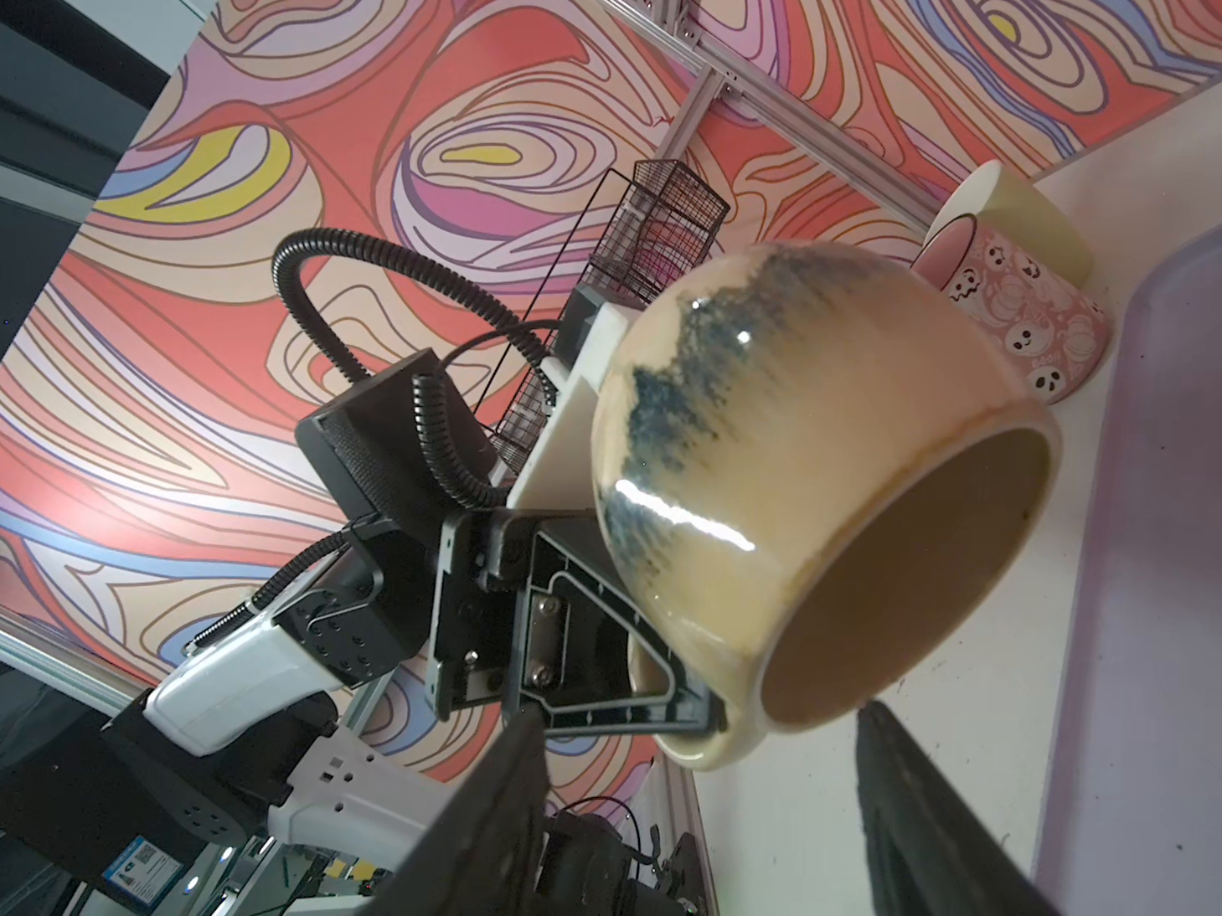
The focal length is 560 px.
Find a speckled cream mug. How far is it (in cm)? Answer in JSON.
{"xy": [825, 439], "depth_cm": 9.2}
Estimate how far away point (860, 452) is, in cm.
9.0
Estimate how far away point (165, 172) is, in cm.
69.6
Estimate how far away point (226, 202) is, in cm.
70.4
